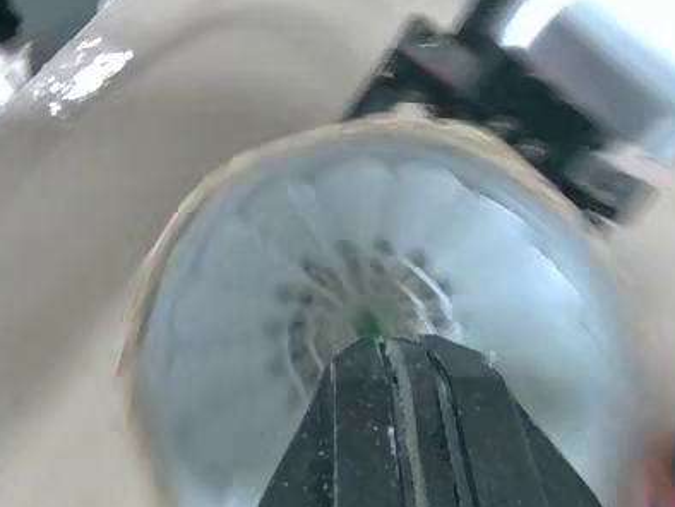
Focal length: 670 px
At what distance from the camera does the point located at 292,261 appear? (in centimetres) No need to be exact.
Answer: 12
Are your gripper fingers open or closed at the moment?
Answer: My gripper looks closed.
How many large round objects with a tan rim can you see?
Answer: I can see one.
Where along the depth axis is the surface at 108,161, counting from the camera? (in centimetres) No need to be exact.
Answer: 26
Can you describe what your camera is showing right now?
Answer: A blurry close-up shows my dark gripper in front of a round, pale blue-grey object with a tan rim and ribs spreading out from its centre, with a black and silver item behind it on a beige surface.
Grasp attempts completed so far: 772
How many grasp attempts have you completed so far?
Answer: I have completed 772 grasp attempts so far.
